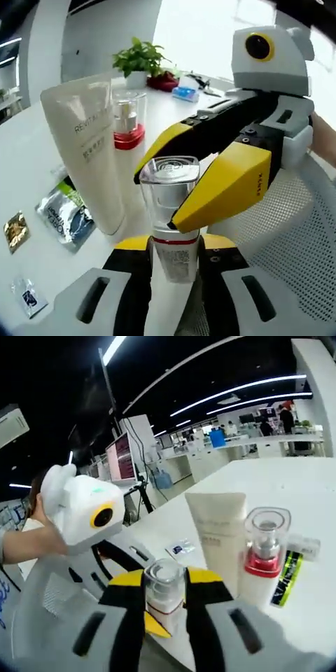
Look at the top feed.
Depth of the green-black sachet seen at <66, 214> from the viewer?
183 mm
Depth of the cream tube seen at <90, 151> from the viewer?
84 mm
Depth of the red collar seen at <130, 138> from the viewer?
128 mm
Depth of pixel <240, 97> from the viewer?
107 mm
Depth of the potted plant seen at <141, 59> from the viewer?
704 mm
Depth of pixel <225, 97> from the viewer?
119 mm
